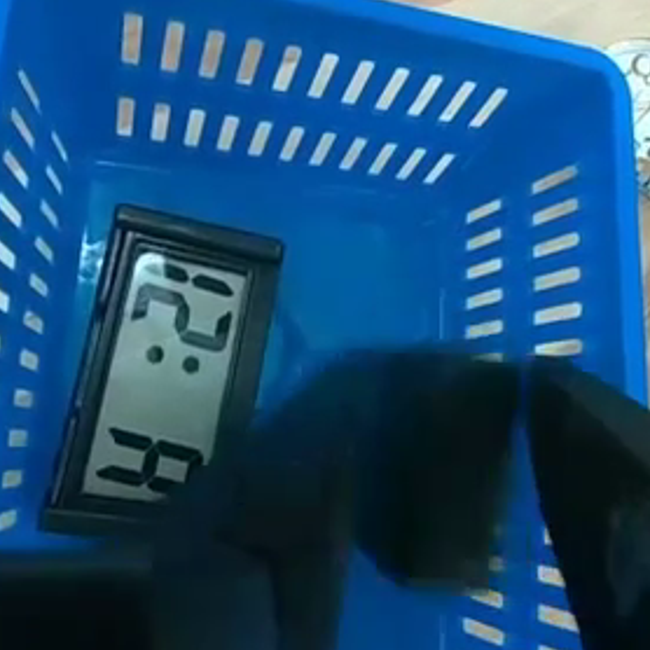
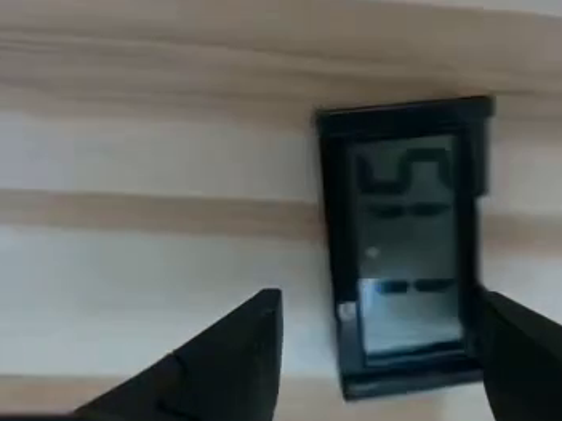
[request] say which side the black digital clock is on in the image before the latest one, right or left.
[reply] left
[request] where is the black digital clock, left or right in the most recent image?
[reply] right
